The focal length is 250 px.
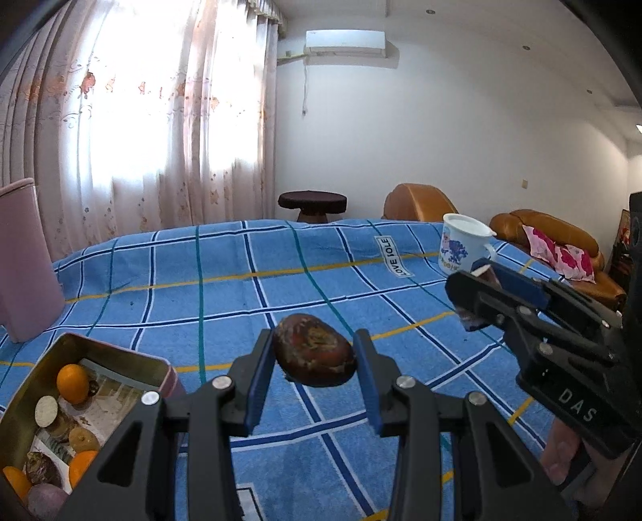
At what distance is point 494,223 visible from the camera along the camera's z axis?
6.702 feet

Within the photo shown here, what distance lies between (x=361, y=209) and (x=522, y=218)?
1.811 metres

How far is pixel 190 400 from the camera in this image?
0.229ft

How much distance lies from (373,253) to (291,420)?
0.308 metres

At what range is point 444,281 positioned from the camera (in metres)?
0.370

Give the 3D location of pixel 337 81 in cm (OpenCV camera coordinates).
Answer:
(23.5, -196.1, 191.3)

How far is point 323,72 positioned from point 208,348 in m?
2.723

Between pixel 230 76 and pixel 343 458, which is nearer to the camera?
pixel 343 458

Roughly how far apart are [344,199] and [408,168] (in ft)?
2.682

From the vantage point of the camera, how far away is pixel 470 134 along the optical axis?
187.6cm

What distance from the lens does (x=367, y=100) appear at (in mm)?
1960

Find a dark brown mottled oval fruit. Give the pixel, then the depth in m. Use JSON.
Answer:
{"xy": [314, 355], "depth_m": 0.101}

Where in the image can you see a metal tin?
[24,405]

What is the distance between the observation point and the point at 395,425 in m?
0.064

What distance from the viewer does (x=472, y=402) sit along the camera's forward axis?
0.199 feet

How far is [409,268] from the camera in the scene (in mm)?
407

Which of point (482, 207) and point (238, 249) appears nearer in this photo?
point (238, 249)

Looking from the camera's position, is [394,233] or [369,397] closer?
[369,397]

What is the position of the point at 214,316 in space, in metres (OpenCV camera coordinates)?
(-0.115, 0.049, 0.266)
